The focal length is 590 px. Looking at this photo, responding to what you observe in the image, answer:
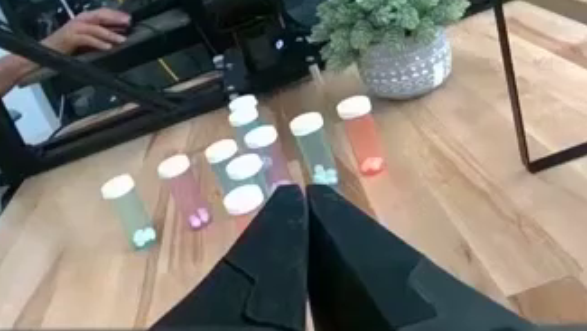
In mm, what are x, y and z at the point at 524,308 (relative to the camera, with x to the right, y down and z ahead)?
(120, 73, 322)

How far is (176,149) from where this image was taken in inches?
26.74

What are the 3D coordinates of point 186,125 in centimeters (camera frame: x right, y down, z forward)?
(-13.5, -5.1, 73.6)

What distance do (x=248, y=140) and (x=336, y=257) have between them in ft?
1.31

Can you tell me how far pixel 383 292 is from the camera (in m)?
0.07

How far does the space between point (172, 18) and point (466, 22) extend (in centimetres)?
58.9

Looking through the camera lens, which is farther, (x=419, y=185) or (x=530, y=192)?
(x=419, y=185)

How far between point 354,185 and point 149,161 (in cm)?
28.9

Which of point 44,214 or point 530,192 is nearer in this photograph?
point 530,192

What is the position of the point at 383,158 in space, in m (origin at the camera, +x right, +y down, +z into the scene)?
(0.076, -0.007, 0.504)

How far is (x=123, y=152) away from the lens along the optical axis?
0.72m

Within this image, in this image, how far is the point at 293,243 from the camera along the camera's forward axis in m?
0.08

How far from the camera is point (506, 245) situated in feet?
1.20

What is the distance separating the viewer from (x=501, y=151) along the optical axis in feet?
1.50

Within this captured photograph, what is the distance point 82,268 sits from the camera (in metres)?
0.51

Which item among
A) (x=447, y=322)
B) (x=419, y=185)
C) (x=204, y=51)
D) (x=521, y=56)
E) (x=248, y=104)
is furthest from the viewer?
(x=204, y=51)

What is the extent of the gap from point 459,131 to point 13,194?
547 millimetres

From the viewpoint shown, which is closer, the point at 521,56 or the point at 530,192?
the point at 530,192

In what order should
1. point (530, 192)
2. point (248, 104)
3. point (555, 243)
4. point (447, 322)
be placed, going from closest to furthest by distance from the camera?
point (447, 322) < point (555, 243) < point (530, 192) < point (248, 104)

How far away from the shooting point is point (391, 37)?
52.7 cm

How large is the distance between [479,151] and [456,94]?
114 millimetres

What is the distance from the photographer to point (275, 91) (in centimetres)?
74.2

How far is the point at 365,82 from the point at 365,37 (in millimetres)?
70
